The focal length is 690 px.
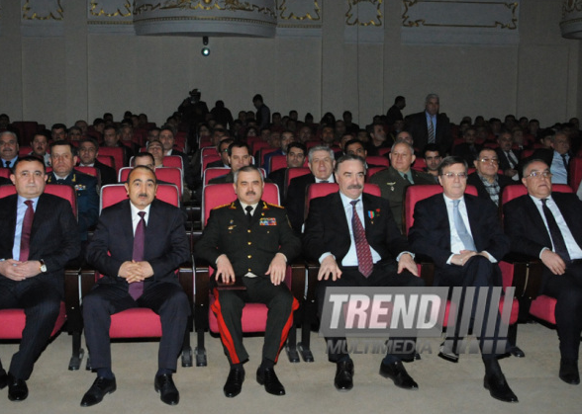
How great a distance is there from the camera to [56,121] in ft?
44.5

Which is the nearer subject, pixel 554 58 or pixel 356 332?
pixel 356 332

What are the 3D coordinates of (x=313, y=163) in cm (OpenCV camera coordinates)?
(15, -29, 464)

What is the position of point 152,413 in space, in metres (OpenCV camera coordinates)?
(-0.61, 0.91, 3.03)

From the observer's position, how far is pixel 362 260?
363 centimetres

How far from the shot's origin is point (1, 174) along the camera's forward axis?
4602 mm

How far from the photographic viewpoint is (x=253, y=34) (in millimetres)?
12240

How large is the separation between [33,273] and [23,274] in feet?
0.15

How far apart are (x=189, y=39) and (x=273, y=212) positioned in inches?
442

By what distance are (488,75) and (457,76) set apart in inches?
25.5

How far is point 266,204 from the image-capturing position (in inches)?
148

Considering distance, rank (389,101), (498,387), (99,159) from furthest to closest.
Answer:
(389,101) → (99,159) → (498,387)

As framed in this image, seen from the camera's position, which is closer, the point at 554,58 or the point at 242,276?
the point at 242,276

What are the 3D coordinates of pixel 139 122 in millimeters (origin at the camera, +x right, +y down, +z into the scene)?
(-2568, -1438, 11560)

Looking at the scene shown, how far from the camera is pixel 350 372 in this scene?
3.33m

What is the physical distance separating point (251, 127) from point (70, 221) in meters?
6.30

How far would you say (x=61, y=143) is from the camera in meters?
4.61

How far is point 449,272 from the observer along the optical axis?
3621 mm

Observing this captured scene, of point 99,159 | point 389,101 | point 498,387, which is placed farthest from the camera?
point 389,101

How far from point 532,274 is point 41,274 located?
247cm

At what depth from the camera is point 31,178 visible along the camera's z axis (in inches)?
140

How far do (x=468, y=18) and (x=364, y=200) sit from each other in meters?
11.3

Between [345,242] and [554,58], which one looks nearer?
[345,242]
